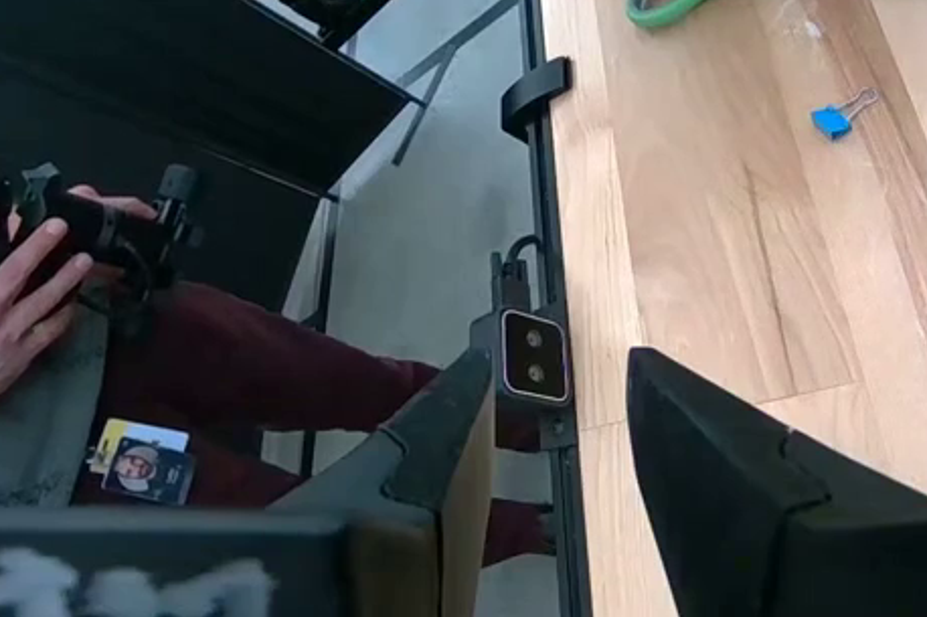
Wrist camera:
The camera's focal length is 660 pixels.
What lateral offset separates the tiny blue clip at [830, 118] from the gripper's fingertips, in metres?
Close to 0.135 m to the right.
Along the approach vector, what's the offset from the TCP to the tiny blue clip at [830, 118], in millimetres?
191 mm ahead.
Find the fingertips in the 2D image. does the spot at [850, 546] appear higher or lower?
In the 2D image, the spot at [850, 546] appears lower than the fingertips.
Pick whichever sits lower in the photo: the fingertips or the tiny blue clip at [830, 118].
The fingertips are lower in the photo.
